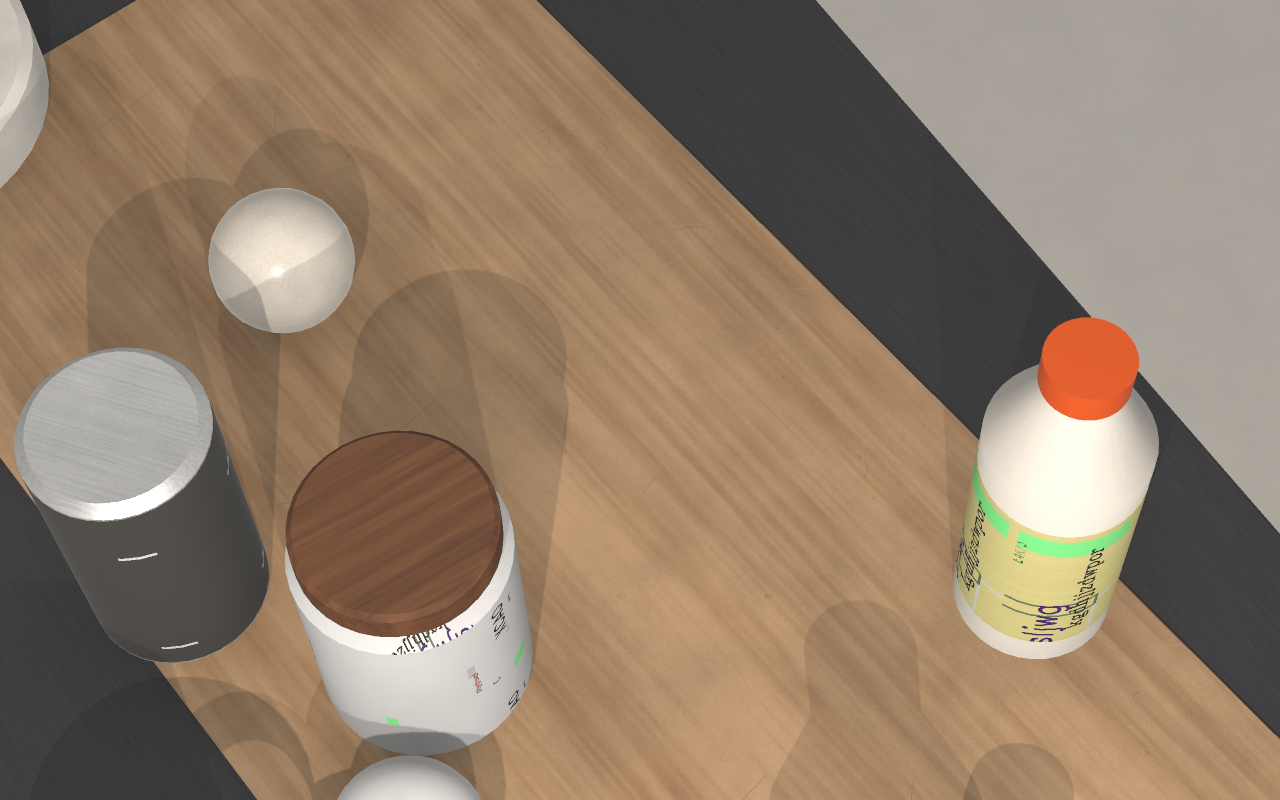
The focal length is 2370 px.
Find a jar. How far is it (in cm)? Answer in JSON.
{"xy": [410, 591], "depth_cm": 76.0}
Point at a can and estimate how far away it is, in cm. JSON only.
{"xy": [144, 502], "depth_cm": 77.2}
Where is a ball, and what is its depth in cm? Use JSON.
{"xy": [281, 260], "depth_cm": 90.1}
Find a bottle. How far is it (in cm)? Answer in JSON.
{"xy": [1056, 494], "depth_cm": 76.3}
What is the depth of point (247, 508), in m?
0.848
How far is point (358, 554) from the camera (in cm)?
76.8
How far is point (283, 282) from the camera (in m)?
0.902
